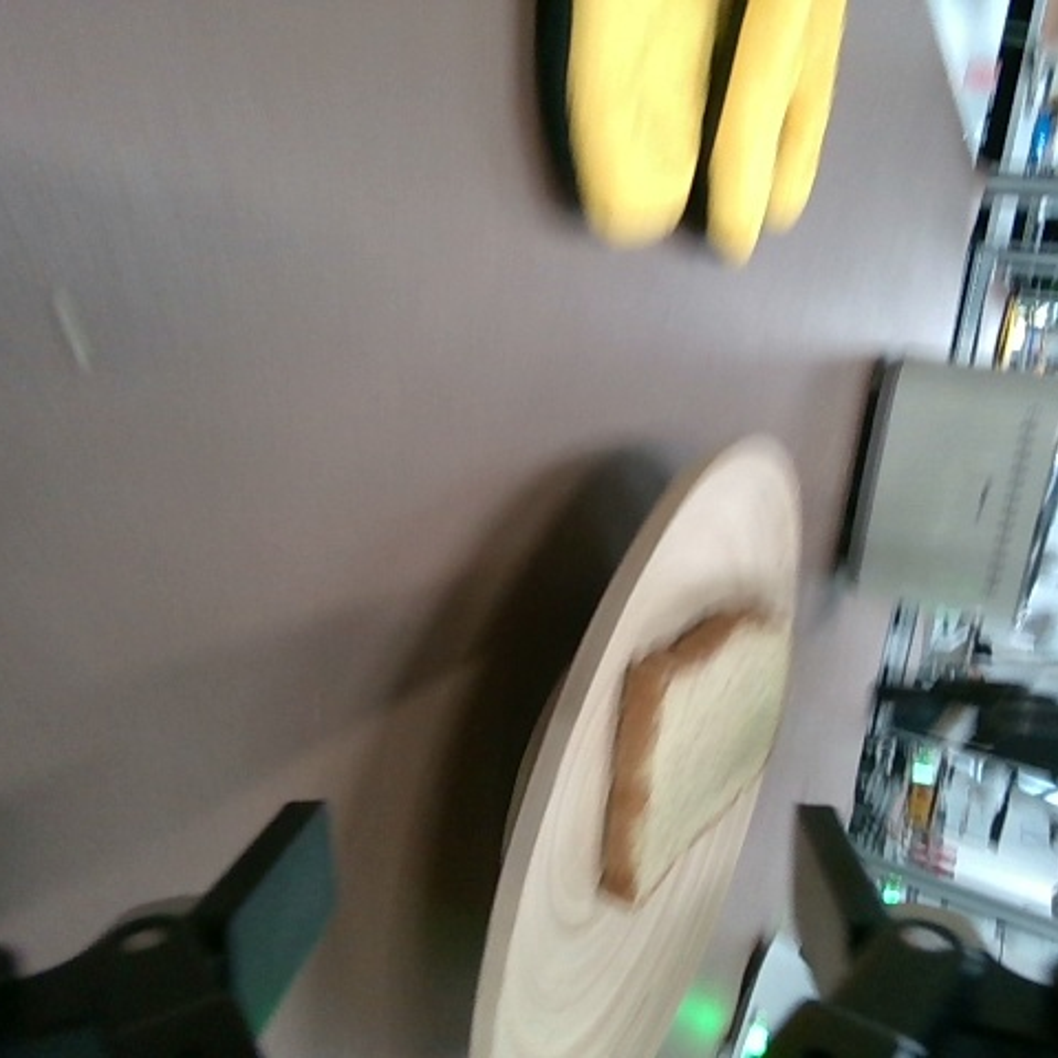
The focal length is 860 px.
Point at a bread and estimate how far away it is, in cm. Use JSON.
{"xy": [704, 699], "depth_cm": 37.6}
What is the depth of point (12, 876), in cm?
14.7
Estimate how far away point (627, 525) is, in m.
0.357
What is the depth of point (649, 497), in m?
0.373
